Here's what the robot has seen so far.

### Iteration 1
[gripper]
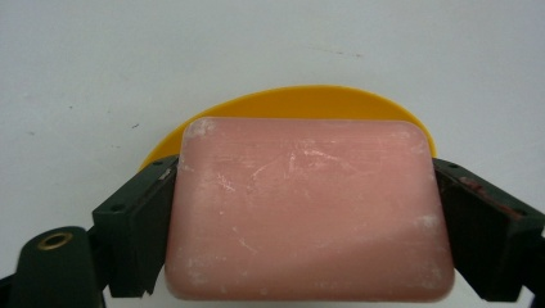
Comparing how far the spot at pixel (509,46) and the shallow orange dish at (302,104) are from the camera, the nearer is the shallow orange dish at (302,104).

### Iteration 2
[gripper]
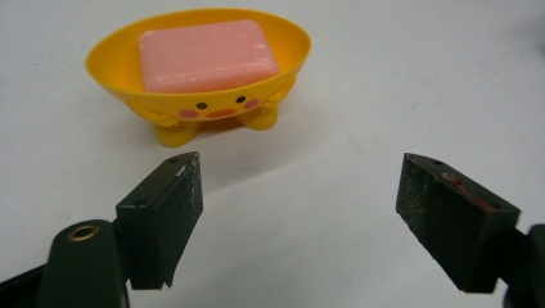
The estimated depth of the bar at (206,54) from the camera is 15.7 cm.
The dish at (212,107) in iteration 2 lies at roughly 15.0 cm from the camera.
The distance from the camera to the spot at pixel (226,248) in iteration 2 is 15.8 cm.
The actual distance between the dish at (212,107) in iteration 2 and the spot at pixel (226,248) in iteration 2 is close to 7.9 cm.
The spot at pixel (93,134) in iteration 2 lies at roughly 18.9 cm from the camera.
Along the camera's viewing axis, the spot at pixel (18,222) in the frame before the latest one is 15.3 cm out.
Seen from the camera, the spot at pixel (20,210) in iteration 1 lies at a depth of 15.5 cm.
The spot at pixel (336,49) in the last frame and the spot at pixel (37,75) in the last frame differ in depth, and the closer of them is the spot at pixel (37,75) in the last frame.
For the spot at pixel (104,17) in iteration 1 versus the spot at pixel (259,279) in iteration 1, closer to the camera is the spot at pixel (259,279) in iteration 1.
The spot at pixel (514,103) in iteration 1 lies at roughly 19.5 cm from the camera.
